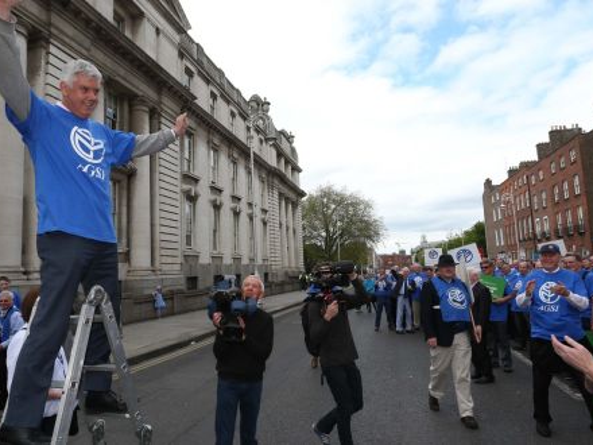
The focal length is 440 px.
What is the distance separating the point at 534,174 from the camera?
161 feet

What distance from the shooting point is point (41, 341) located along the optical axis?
6.49 feet

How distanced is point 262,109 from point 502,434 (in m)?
37.8

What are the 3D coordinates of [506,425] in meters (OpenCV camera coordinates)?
(2.54, 2.48, 5.45)

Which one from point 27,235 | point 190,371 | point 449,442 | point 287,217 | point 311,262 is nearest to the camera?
point 449,442

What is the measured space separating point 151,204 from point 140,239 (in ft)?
7.25

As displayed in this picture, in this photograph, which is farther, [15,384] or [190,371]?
[190,371]

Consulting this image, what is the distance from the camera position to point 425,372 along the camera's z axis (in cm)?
824

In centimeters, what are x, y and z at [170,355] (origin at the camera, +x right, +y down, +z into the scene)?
(-309, 324, 1046)

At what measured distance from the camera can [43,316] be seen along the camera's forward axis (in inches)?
79.2

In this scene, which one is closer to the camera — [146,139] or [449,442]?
[146,139]

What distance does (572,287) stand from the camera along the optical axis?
5.68m

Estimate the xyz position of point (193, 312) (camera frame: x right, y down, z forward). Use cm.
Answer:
(-500, 432, 2074)

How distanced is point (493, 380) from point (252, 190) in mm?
27267

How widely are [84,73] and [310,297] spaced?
3.33 m

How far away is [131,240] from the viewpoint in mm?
18084

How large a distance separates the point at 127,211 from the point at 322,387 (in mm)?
13806

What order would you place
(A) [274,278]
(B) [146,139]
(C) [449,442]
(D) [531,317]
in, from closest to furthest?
(B) [146,139] < (C) [449,442] < (D) [531,317] < (A) [274,278]

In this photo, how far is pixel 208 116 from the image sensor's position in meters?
27.0

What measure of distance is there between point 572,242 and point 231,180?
31.6 meters

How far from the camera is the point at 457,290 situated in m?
6.32

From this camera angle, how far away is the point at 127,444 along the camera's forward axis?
15.7ft

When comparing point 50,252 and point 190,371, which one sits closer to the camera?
point 50,252
